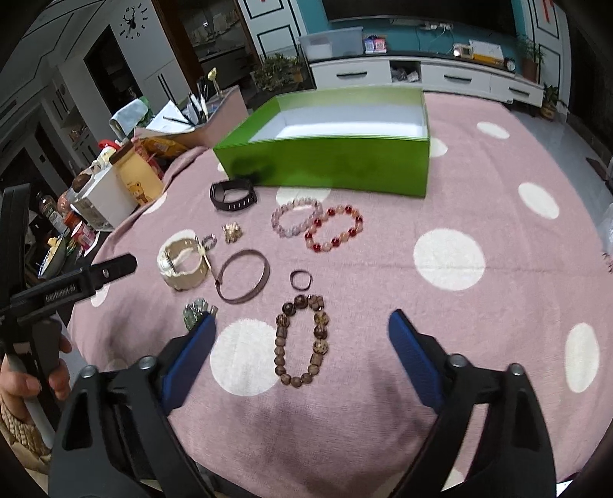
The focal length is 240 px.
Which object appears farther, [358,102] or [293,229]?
[358,102]

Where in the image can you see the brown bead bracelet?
[302,340]

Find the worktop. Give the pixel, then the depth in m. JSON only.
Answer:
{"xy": [479, 326], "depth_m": 0.141}

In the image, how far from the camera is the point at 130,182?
1.200 ft

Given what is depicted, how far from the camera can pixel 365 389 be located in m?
0.142

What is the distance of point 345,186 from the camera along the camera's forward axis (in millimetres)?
267

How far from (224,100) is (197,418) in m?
0.608

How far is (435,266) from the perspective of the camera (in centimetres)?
18.5

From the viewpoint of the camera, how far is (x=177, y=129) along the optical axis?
1.408 feet

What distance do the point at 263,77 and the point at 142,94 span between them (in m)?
1.904

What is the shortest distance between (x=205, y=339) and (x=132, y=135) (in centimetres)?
70.9

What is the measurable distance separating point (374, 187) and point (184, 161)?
0.420 metres

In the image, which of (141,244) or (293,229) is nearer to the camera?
(293,229)

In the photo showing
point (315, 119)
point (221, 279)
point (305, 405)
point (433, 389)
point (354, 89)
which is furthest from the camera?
point (315, 119)

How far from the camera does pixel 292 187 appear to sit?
0.304 m

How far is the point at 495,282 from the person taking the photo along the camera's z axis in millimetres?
155

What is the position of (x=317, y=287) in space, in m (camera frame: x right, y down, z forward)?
(0.012, 0.034, 0.205)

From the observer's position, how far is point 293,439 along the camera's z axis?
5.09 inches

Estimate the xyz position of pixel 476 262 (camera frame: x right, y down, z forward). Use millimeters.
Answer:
(159, 13, 173)
